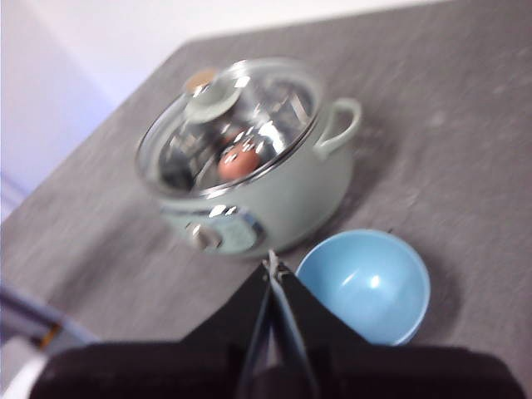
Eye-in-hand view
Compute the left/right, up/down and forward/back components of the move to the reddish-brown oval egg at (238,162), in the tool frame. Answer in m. It's 0.041 m left, 0.055 m down and 0.339 m forward.
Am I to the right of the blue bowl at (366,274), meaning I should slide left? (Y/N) N
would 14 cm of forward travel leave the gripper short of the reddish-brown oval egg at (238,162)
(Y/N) Y
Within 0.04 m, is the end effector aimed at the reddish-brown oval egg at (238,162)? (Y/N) N
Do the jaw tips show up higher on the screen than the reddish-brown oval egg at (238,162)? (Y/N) N.
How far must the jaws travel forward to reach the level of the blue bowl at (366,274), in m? Around 0.211 m to go.
